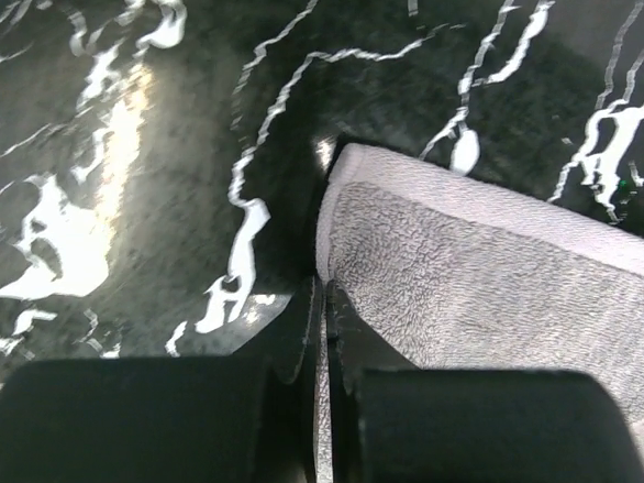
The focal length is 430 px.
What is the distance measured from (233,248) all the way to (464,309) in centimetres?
8.8

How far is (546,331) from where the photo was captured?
0.169 meters

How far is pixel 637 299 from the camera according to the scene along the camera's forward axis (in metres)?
0.170

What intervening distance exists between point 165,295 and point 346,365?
0.292ft

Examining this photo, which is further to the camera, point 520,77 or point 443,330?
point 443,330

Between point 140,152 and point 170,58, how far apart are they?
0.028 meters

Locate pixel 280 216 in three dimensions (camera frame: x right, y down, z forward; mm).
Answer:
(-13, -8, 140)

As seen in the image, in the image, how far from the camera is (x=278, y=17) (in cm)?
11.7

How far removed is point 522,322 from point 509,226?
0.042m

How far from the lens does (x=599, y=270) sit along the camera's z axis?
163mm

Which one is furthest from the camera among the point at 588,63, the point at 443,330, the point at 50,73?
the point at 443,330

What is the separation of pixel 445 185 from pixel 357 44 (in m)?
0.053

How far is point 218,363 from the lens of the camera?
35 mm

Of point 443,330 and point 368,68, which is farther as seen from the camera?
point 443,330

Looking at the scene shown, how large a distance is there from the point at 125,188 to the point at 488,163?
0.117 m

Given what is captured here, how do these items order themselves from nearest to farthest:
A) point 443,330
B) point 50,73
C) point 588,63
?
point 50,73 → point 588,63 → point 443,330

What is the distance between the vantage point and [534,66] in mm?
133

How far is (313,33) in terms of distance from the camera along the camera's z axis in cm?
12.0

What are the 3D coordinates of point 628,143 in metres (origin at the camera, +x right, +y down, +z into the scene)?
(0.110, -0.035, 0.150)

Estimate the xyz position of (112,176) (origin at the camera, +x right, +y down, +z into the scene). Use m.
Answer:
(-0.062, -0.019, 0.127)

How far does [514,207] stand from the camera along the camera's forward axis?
15.0 cm

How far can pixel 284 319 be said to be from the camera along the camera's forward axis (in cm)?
10.4

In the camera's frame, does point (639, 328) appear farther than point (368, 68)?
Yes
